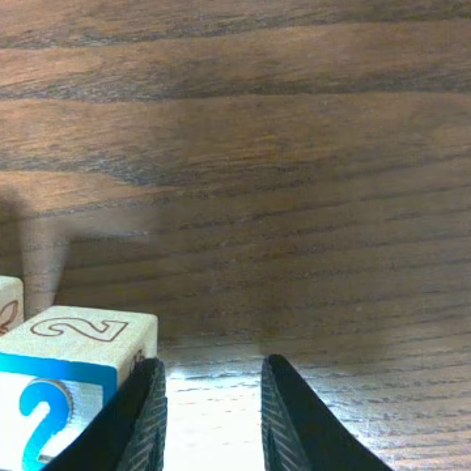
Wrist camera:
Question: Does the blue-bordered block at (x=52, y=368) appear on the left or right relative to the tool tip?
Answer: Left

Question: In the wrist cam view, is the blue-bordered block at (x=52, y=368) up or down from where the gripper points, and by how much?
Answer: 16 mm up

